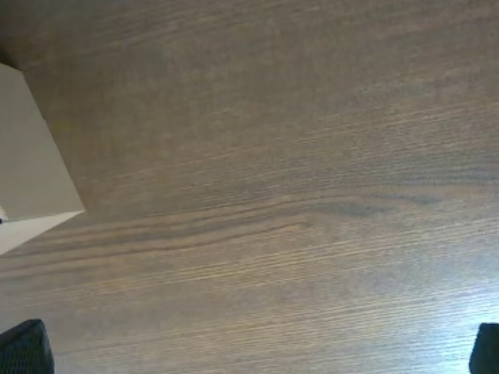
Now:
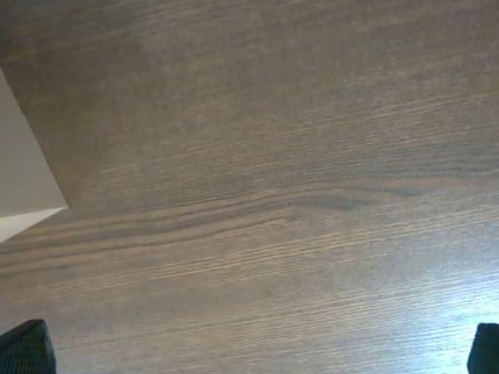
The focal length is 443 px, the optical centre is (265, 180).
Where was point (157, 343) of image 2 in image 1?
[171, 347]
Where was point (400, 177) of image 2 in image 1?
[416, 185]
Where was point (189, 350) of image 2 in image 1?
[203, 354]
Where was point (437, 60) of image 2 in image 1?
[454, 67]
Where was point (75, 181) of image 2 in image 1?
[93, 185]
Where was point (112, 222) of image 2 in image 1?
[128, 226]
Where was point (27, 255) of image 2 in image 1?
[45, 257]
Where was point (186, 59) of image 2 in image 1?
[204, 65]
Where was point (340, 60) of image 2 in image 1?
[357, 67]
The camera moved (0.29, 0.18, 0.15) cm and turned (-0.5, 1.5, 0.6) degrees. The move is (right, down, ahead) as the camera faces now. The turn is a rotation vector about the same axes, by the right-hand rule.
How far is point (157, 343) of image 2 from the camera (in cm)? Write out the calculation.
In image 1: (171, 347)
Lens distortion: small
Corrected for the turn = (171, 347) rotated by (0.5, -1.5, -0.6) degrees = (161, 345)
Parallax in x = 161 - 157 = 4 px, too small to triangulate
Depth by eye ~ 36.1 cm
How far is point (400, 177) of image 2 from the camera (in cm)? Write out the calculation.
In image 1: (416, 185)
Lens distortion: small
Corrected for the turn = (416, 185) rotated by (0.5, -1.5, -0.6) degrees = (403, 180)
Parallax in x = 403 - 400 = 3 px, too small to triangulate
Depth by eye ~ 34.6 cm
